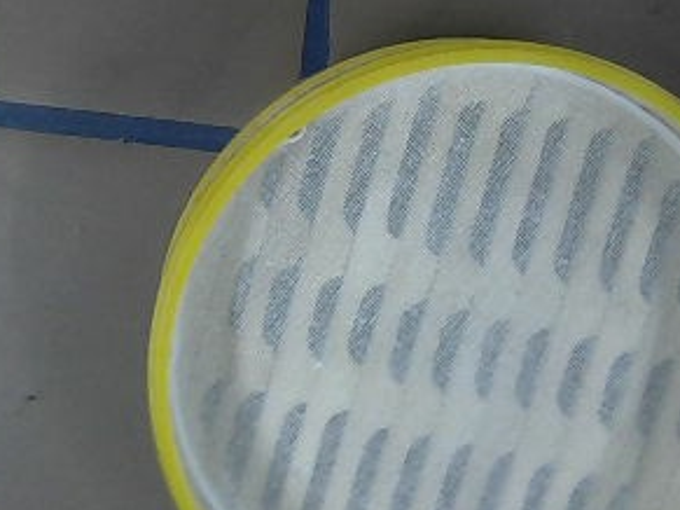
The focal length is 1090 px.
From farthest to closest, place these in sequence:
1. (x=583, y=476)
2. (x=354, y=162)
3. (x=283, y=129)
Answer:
(x=583, y=476)
(x=354, y=162)
(x=283, y=129)

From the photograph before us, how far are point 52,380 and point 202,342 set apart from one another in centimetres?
7.0

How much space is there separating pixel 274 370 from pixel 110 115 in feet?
0.37

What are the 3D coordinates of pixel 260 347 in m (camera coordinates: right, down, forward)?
(-0.029, 0.033, 0.398)

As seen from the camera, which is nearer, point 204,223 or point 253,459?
point 204,223

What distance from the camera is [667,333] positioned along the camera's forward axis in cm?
40.8

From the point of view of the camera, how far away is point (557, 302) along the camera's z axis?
40.3 cm

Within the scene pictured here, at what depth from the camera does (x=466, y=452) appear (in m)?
0.41

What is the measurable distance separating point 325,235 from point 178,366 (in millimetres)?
70

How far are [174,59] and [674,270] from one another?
0.644ft

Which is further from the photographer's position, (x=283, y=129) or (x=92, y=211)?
(x=92, y=211)

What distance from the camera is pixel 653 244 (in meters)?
0.40

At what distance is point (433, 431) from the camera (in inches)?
16.18

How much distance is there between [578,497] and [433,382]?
2.72 inches

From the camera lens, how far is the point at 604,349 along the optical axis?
0.41m

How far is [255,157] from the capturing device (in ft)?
1.14

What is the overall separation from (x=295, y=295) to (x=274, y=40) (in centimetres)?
9.5

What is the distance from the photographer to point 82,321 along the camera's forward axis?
41.5cm

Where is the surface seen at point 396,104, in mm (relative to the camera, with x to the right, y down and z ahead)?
(20, -53, 382)

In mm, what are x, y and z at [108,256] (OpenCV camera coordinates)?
(-88, 1, 411)

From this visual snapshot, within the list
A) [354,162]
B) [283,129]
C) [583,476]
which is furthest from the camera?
[583,476]

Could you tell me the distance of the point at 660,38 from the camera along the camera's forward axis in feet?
1.35
